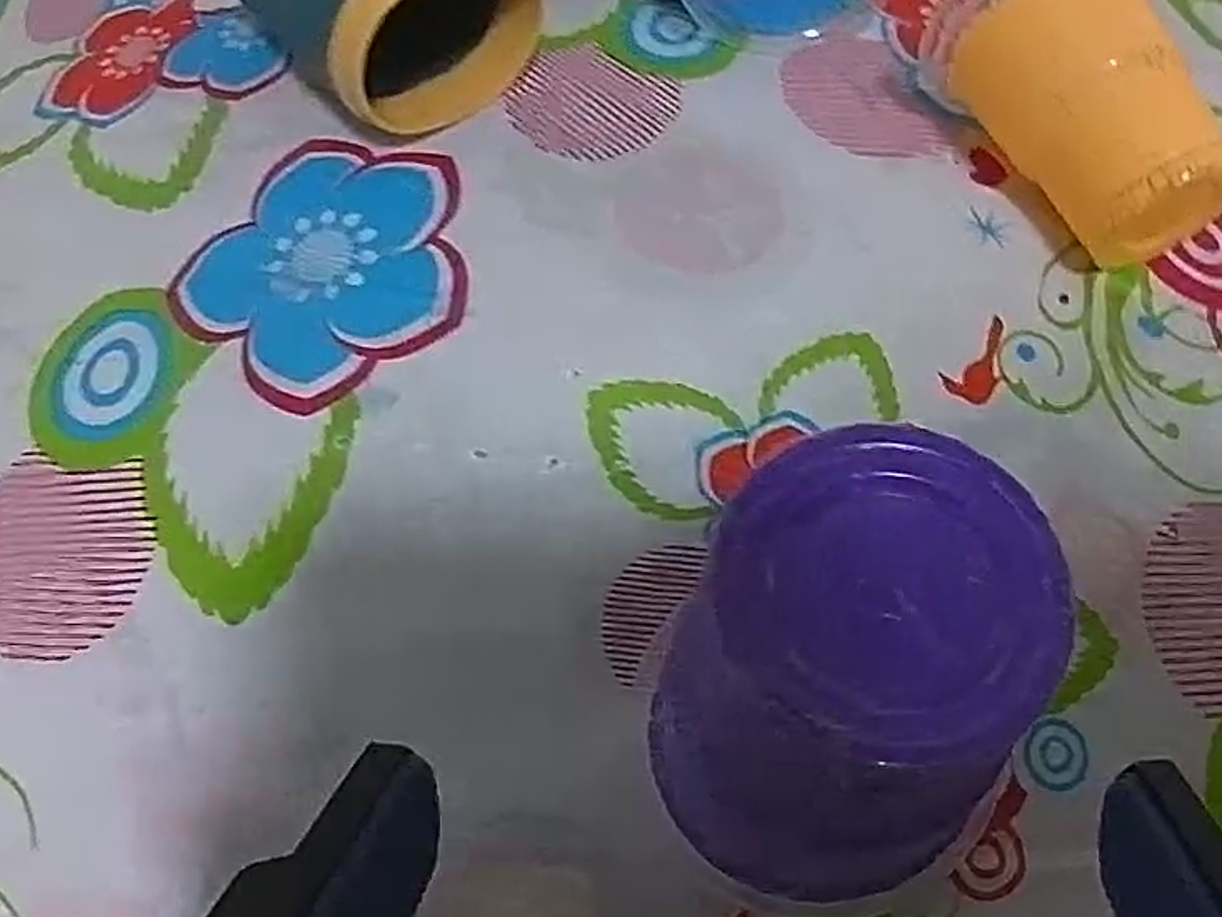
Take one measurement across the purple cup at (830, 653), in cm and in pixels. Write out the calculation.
Real span ≈ 4.9 cm
Edges: (699, 578), (1011, 756)
Apparent span = √((1011 - 699)² + (756 - 578)²) = 359 px
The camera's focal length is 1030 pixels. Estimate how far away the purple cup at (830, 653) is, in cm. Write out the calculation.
Depth = focal length · real span / apparent span = 1030 · 4.9 / 359 = 14.1 cm
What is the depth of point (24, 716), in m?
0.186
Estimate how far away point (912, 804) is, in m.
0.143
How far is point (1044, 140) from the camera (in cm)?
26.0
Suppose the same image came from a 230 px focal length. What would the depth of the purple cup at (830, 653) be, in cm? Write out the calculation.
Depth = focal length · real span / apparent span = 230 · 4.9 / 359 = 3.1 cm
